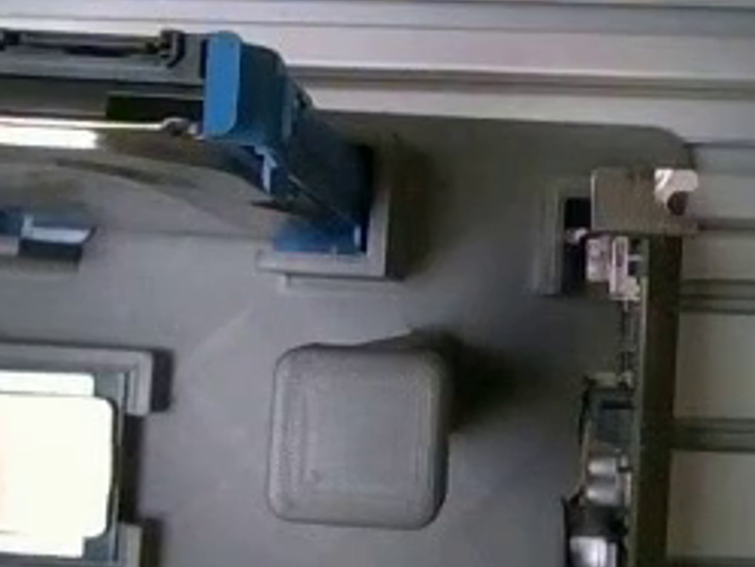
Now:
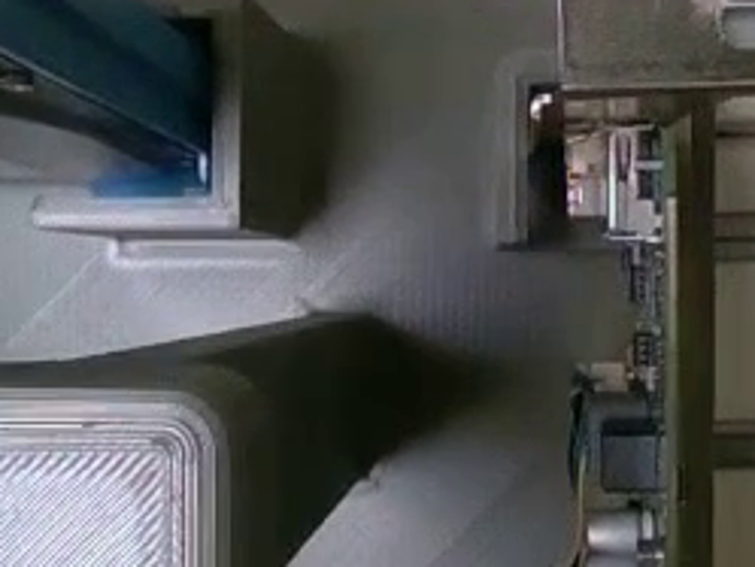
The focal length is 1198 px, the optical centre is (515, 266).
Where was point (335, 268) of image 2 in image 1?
[430, 303]
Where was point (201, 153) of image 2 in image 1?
[357, 225]
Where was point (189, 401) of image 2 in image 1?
[426, 364]
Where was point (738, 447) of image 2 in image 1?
[687, 436]
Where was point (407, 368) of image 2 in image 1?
[473, 370]
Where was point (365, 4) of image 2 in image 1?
[457, 129]
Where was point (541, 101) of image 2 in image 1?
[574, 209]
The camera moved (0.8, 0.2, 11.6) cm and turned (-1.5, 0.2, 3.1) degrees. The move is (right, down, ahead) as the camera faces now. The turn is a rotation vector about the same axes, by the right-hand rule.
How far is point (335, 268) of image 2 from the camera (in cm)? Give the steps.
Same point in image 1: (430, 303)
Lens distortion: small
With the camera's turn undone = (430, 303) rotated by (1.5, -0.2, -3.1) degrees = (427, 276)
Shift in x = 427 - 335 = 92 px
Pixels from centre = 427 - 515 = -88 px
Depth = (focal length × move right - pixels from centre × move ahead) / shift = (1198 × 0.8 - (-88) × 11.6) / 92 = (958.4 - (-1020.8)) / 92 = 1979.2 / 92 = 21.5 cm
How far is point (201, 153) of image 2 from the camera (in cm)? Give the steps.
Same point in image 1: (357, 225)
Lens distortion: small
With the camera's turn undone = (357, 225) rotated by (1.5, -0.2, -3.1) degrees = (350, 202)
Shift in x = 350 - 201 = 149 px
Pixels from centre = 350 - 515 = -165 px
Depth = (focal length × move right - pixels from centre × move ahead) / shift = (1198 × 0.8 - (-165) × 11.6) / 149 = (958.4 - (-1914)) / 149 = 2872.4 / 149 = 19.3 cm
